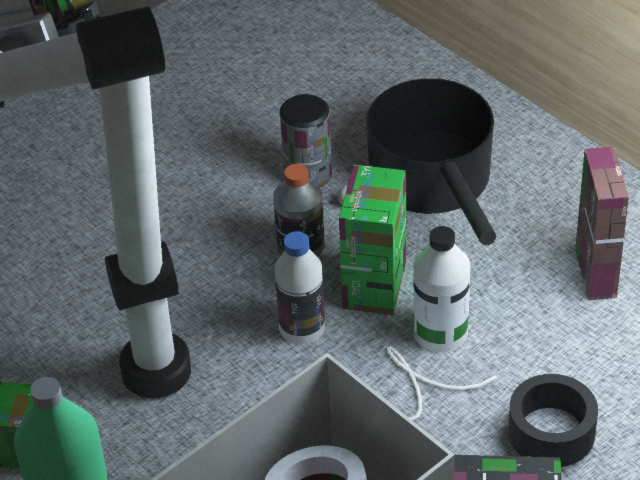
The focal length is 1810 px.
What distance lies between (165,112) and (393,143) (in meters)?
0.334

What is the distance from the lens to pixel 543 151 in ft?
8.201

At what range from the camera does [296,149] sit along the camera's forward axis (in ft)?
7.899

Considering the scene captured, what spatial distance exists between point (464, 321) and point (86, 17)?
590 millimetres

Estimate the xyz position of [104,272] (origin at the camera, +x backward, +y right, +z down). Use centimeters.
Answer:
(-236.8, -28.2, 4.3)

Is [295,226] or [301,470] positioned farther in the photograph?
[295,226]

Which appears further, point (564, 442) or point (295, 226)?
point (295, 226)

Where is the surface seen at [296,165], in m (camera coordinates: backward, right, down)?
(-2.303, -0.030, -0.095)

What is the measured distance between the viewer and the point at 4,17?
3.646 meters

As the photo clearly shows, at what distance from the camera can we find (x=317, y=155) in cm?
241.7

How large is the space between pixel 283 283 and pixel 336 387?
0.196 meters

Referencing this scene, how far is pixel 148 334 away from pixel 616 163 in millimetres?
607

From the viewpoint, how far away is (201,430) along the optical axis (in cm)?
217.8

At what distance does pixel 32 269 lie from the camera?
237.7 centimetres

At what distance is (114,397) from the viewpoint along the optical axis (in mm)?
2219

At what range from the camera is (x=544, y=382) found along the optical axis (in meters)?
2.149

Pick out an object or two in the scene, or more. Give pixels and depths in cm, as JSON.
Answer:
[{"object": "bottle", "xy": [441, 293], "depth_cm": 217.5}]
